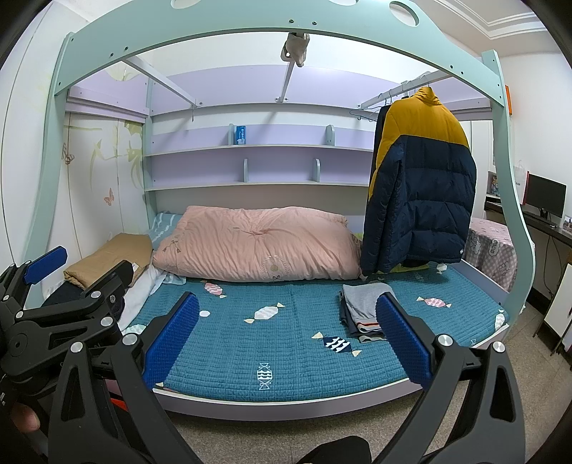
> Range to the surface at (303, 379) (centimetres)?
50.1 cm
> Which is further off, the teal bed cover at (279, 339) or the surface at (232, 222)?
the surface at (232, 222)
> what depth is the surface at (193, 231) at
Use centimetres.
101.8 cm
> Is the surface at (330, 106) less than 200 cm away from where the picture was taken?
yes
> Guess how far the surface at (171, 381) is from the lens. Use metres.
0.447 m
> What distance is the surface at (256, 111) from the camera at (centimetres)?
131.3 cm
